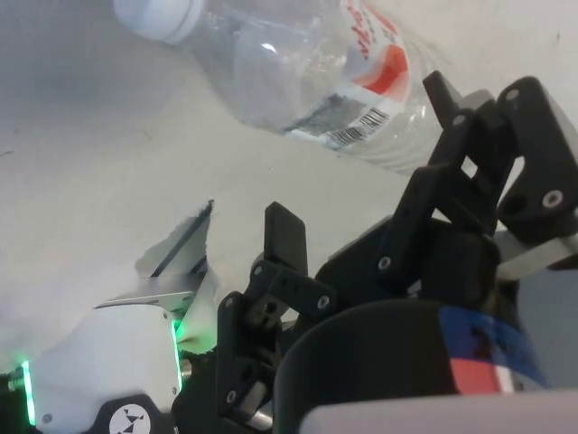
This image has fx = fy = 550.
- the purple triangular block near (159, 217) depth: purple triangular block not found
- camera range to point (172, 126): 318 mm
- point (379, 171) camera distance: 459 mm
